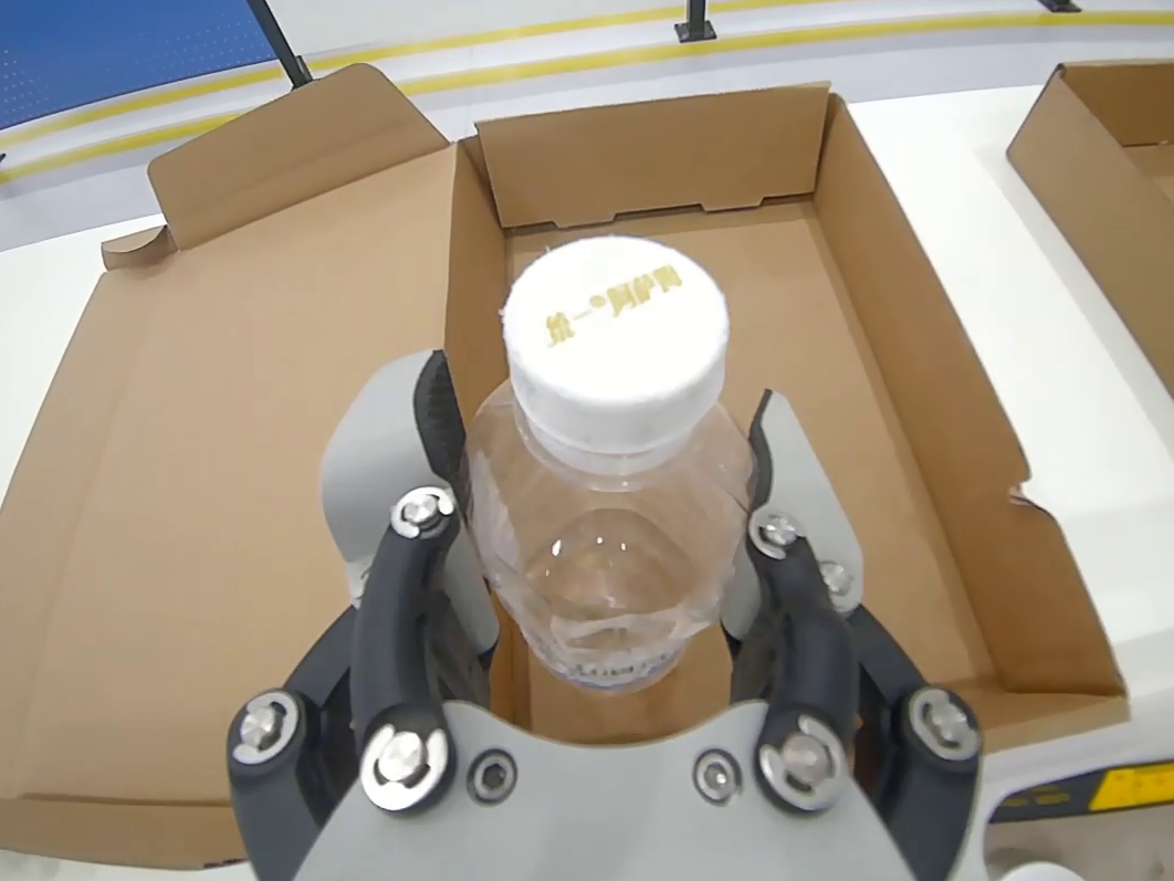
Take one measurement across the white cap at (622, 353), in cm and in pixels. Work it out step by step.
Physical size ≈ 3.3 cm
Endpoints: (507, 353), (724, 353)
Size in the image = 724 − 507 = 217 px
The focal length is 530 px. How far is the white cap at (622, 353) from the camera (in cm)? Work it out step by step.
Depth = focal length × physical size / size in the image = 530 × 3.3 / 217 = 8.1 cm
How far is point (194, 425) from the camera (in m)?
0.252
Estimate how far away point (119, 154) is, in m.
1.868
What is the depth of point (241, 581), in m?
0.202
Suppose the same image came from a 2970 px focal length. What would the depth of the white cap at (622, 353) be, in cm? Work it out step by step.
Depth = focal length × physical size / size in the image = 2970 × 3.3 / 217 = 45.2 cm
